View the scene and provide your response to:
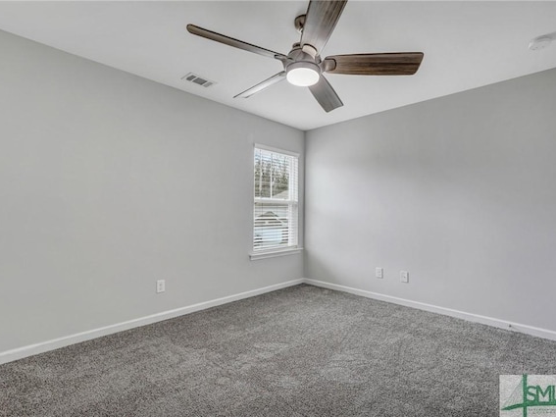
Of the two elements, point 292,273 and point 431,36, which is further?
point 292,273

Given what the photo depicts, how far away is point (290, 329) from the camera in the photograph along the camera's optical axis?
113 inches

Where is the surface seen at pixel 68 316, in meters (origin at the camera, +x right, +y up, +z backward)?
(-1.69, -0.87, -2.52)

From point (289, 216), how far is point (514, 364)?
2966mm

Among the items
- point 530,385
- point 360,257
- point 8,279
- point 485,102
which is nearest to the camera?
point 530,385

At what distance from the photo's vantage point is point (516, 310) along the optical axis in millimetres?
2789

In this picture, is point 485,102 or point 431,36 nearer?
point 431,36

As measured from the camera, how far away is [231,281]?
370 centimetres

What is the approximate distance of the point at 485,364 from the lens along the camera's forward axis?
2.17 m

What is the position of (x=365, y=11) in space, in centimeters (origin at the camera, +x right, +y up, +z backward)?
(55, 125, -193)

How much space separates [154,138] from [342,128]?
2.42 m

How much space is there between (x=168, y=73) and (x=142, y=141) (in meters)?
0.68

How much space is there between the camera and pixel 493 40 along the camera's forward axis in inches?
87.0

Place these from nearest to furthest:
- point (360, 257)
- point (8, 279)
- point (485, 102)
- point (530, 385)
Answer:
point (530, 385)
point (8, 279)
point (485, 102)
point (360, 257)

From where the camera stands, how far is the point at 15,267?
229 centimetres

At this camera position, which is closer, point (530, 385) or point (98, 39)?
point (530, 385)

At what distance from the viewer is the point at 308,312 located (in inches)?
131

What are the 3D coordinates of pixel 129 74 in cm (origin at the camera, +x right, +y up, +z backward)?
(-136, 124, -288)

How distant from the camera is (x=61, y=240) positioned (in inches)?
98.2

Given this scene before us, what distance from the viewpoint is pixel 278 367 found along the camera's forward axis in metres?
2.17

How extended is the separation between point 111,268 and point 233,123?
6.76ft

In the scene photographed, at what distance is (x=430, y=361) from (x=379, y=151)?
95.1 inches

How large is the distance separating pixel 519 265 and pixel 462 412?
176 centimetres
